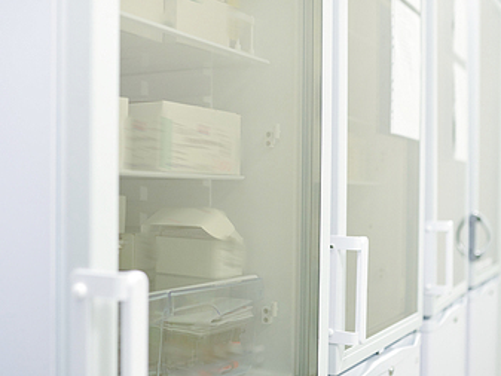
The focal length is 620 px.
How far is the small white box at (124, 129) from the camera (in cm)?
87.0
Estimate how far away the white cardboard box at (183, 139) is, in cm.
103.2
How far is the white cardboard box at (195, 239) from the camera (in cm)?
106.8
